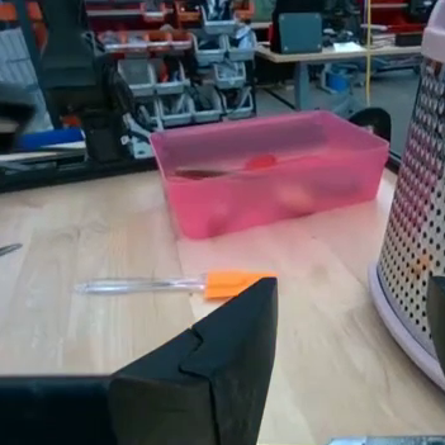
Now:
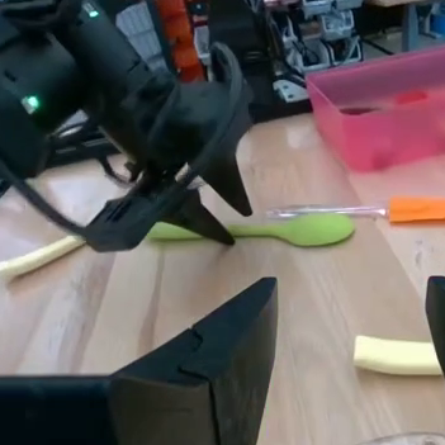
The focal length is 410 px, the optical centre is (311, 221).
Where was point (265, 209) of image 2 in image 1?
[76, 281]
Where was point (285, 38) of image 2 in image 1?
[177, 82]
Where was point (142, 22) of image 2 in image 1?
[16, 49]
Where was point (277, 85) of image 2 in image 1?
[125, 140]
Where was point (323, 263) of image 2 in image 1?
[121, 347]
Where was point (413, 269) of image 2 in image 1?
hidden
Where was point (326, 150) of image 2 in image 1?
[165, 213]
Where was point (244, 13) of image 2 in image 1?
[85, 66]
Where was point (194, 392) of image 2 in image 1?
on the gripper
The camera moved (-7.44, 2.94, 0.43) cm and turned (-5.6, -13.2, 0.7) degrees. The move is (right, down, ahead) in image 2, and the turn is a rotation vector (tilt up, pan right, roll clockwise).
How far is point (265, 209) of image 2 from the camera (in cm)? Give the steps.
Same point in image 1: (76, 281)
Lens distortion: small
Corrected for the turn = (76, 281) rotated by (5.6, 13.2, -0.7) degrees = (191, 239)
Shift in x = 191 − 265 = -74 px
Pixels from centre = 191 − 311 = -120 px
Depth = (focal length × move right − pixels from centre × move ahead) ÷ shift = (410 × (-7.44) − (-120) × 0.43) ÷ (-74) = (-3050.4 − (-51.6)) ÷ (-74) = -2998.8 ÷ (-74) = 40.5 cm
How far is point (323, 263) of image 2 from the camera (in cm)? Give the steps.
Same point in image 1: (121, 347)
Lens distortion: small
Corrected for the turn = (121, 347) rotated by (5.6, 13.2, -0.7) degrees = (231, 298)
Shift in x = 231 − 323 = -92 px
Pixels from centre = 231 − 311 = -80 px
Depth = (focal length × move right − pixels from centre × move ahead) ÷ shift = (410 × (-7.44) − (-80) × 0.43) ÷ (-92) = (-3050.4 − (-34.4)) ÷ (-92) = -3016 ÷ (-92) = 32.8 cm
